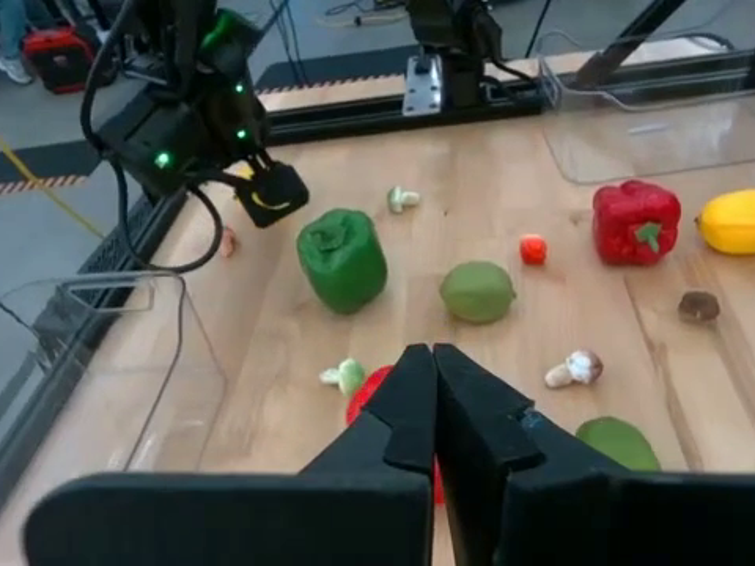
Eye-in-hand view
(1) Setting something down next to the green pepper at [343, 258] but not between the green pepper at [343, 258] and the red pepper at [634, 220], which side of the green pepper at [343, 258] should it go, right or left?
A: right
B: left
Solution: B
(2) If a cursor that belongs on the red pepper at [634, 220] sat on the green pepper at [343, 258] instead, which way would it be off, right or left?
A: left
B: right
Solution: A
